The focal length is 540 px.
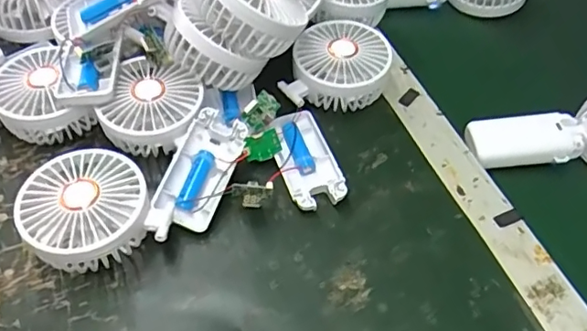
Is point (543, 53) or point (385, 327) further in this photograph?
point (543, 53)

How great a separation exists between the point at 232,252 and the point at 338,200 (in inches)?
3.60

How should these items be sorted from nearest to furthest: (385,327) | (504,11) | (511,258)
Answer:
(385,327) < (511,258) < (504,11)

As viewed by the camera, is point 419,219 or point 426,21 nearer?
point 419,219

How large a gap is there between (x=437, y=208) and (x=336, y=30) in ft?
0.63

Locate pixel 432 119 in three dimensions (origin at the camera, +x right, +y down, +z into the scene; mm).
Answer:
(126, -42, 491)

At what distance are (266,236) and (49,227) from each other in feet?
0.50

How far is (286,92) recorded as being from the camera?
473mm

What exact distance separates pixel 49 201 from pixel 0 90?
142mm

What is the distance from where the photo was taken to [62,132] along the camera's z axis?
0.46 metres

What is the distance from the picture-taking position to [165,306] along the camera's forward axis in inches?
14.57

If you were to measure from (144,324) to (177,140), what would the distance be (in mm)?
146

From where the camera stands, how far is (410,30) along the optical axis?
66.6cm

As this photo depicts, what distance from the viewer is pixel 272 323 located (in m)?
0.37

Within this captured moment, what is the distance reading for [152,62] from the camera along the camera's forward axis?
457 mm

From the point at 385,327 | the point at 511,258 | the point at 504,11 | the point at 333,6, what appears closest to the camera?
the point at 385,327

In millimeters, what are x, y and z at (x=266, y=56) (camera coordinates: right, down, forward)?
(-22, -89, 441)

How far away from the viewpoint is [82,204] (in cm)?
37.9

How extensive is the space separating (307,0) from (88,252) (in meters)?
0.29

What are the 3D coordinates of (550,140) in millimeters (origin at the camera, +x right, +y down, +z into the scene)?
(223, -22, 469)

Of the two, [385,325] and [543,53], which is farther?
[543,53]

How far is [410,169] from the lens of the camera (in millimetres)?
456

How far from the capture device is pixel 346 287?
38.6 centimetres
